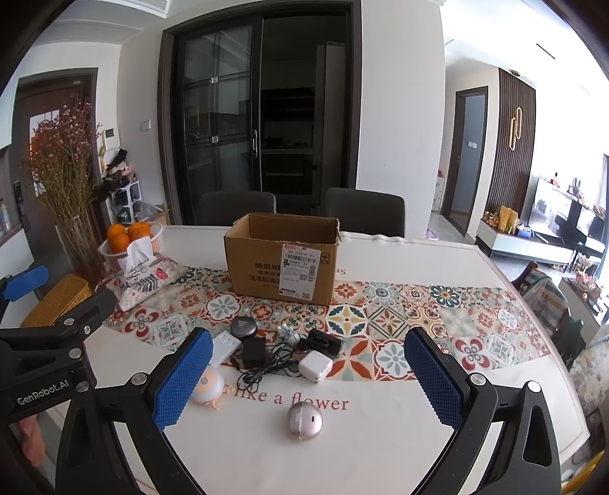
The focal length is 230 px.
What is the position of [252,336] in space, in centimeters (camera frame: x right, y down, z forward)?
(-10.5, 14.0, 42.3)

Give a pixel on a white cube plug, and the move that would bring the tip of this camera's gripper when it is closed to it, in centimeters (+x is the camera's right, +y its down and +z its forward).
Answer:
[314,366], offset (1.0, 13.2, 22.6)

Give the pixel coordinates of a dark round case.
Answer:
(243,326)

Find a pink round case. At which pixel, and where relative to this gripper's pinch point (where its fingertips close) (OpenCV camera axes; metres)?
[304, 420], offset (-0.006, 0.183, 0.143)

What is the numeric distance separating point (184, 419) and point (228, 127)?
183.4 cm

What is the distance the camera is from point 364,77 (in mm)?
1154

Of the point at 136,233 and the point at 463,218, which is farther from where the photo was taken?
the point at 463,218

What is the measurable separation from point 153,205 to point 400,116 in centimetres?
214.7

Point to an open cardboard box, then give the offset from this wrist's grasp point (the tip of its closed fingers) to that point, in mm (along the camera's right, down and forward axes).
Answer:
(280, 263), offset (-56, -34, 346)

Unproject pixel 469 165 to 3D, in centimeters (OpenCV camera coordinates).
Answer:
(269.0, -160.9, 297.5)

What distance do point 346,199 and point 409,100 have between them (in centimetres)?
98.1

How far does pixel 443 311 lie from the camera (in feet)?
1.63

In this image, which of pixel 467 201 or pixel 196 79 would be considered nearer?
pixel 196 79

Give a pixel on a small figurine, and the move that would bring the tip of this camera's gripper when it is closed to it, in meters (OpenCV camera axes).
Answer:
[289, 335], offset (-0.036, 0.098, 0.289)

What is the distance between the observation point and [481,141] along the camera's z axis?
2710 mm

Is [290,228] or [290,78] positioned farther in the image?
[290,78]

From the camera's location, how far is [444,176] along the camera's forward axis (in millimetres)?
3177

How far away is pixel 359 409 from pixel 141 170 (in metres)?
2.31

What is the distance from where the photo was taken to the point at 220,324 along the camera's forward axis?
0.46m

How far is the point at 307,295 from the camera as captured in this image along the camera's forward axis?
1.668 ft

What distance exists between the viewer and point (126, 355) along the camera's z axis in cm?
35.5

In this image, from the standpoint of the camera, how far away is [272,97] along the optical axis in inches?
68.47
